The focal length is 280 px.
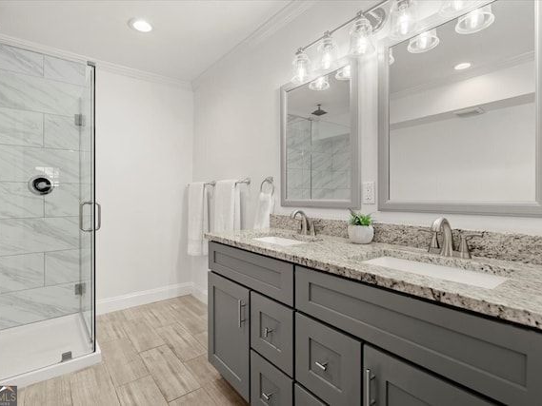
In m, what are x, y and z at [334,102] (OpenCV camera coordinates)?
(0.37, -0.60, 1.69)

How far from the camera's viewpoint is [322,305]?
1032 mm

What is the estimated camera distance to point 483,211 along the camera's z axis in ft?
3.73

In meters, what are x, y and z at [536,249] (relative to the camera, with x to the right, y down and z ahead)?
(0.90, 0.16, 0.99)

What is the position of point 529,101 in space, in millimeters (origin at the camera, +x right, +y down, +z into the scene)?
(918, -363, 1046)

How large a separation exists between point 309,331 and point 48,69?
267 centimetres

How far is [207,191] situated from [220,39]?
4.45 ft

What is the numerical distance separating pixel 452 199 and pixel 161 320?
243cm

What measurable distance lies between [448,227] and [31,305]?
2934 millimetres

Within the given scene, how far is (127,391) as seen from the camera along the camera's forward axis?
1.60 m

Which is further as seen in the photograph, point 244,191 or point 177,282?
point 177,282

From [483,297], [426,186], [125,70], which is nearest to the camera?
[483,297]

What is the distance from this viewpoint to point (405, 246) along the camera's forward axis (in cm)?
133

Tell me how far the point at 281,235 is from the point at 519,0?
147cm

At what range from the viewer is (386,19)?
1433 mm

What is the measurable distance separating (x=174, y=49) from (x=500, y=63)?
91.3 inches

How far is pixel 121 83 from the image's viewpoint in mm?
2737

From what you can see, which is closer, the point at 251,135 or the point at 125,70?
the point at 251,135

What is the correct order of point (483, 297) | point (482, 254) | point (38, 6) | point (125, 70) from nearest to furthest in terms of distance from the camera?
point (483, 297) < point (482, 254) < point (38, 6) < point (125, 70)

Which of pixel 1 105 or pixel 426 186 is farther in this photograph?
pixel 1 105

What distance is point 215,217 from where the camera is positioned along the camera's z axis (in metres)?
2.55

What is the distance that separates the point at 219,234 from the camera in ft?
5.51

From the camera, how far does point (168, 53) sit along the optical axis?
2513mm
